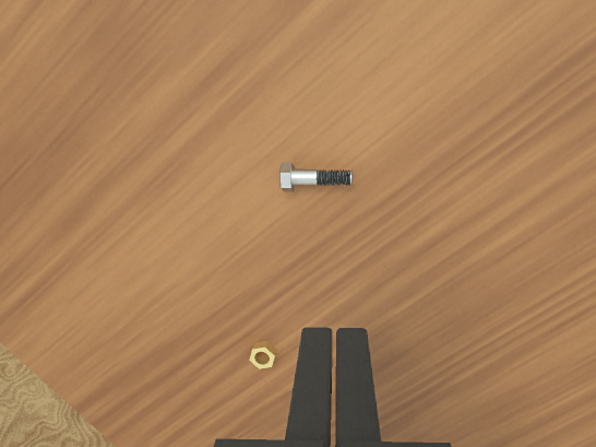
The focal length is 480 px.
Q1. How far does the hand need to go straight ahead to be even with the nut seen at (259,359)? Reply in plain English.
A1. The axial distance from the jaws to the nut seen at (259,359) is 66 millimetres.

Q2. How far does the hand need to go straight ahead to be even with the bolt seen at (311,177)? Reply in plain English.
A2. The axial distance from the jaws to the bolt seen at (311,177) is 53 millimetres.

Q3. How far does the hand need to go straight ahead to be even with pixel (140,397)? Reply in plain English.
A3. The axial distance from the jaws to pixel (140,397) is 76 millimetres.

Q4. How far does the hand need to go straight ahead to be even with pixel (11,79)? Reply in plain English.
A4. The axial distance from the jaws to pixel (11,79) is 68 millimetres.

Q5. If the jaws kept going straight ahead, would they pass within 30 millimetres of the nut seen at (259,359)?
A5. No

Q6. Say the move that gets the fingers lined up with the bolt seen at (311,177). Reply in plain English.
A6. Relative to where the gripper currently aims, the bolt seen at (311,177) lies 8 millimetres left and 36 millimetres up.

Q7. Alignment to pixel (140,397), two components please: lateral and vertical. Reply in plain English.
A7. Lining the jaws up with pixel (140,397) requires a translation of 88 millimetres left and 67 millimetres down.

